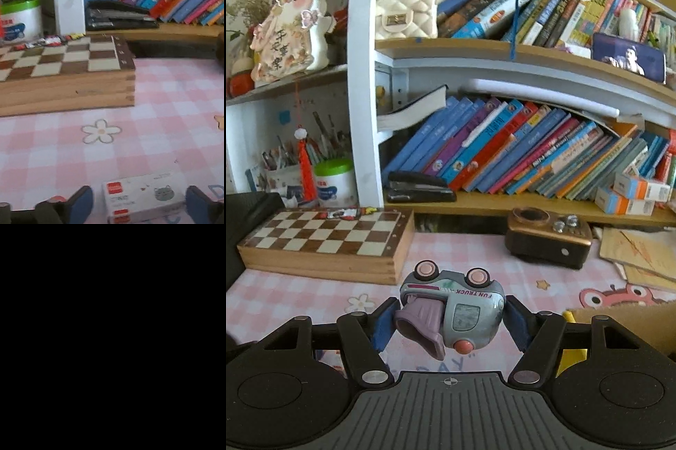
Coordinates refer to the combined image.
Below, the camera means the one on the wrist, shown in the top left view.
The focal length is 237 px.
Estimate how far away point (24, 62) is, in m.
0.251
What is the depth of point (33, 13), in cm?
36.4
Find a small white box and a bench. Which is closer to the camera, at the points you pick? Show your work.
Small white box: pixel (145, 201), depth ≈ 15.4 cm
Bench: pixel (20, 152), depth ≈ 20.3 cm
Depths: 15.4 < 20.3
Closer: small white box
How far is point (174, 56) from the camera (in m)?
0.408
